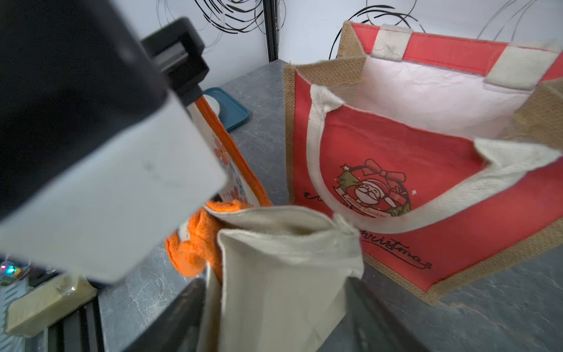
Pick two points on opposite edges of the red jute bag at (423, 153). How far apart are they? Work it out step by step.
Physical size ≈ 32.4 cm
Opposite edges: (423, 34), (423, 300)
Size in the image = 300 - 34 = 266 px
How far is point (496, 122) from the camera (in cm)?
22.7
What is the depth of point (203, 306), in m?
0.073
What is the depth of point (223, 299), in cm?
8.4
